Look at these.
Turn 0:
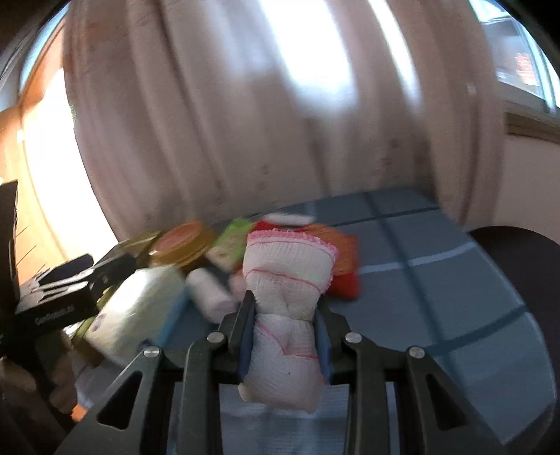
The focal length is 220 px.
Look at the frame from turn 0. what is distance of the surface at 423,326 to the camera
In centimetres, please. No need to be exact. 15 cm
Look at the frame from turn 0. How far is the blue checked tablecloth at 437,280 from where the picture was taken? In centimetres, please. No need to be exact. 18 cm
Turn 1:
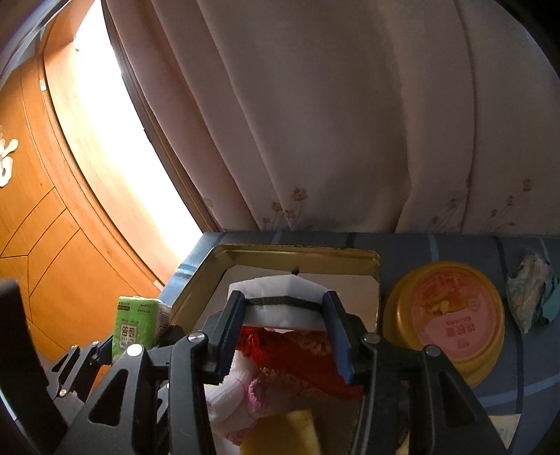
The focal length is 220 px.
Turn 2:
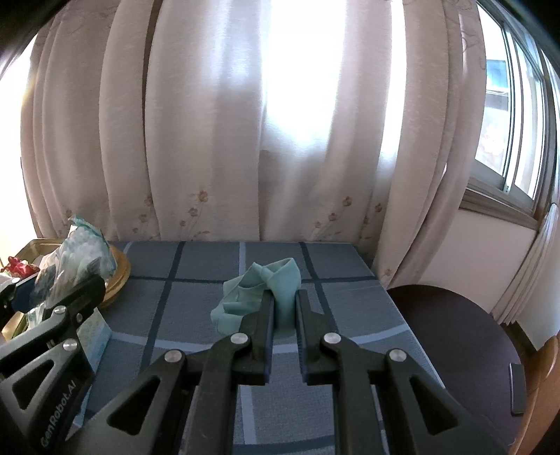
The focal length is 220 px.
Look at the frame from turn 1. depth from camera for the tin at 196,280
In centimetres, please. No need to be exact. 23 cm
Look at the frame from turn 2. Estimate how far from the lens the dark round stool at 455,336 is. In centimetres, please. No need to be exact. 36 cm
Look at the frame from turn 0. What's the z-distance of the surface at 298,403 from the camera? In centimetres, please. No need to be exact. 8 cm
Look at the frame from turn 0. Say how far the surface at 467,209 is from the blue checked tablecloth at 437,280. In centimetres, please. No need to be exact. 35 cm
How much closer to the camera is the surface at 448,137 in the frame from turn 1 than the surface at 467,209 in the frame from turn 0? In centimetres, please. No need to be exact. 23 cm
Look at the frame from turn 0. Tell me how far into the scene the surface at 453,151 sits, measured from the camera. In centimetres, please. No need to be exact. 23 cm
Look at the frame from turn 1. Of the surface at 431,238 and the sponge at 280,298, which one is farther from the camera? The surface at 431,238
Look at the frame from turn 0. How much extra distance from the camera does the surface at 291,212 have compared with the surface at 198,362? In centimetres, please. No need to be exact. 34 cm
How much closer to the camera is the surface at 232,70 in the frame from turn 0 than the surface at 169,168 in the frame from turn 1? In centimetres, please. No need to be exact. 8 cm
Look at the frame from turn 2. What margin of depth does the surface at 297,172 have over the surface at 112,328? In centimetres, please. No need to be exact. 15 cm
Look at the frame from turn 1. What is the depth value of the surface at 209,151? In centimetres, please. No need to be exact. 25 cm
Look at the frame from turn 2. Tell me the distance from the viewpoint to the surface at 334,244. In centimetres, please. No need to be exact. 39 cm
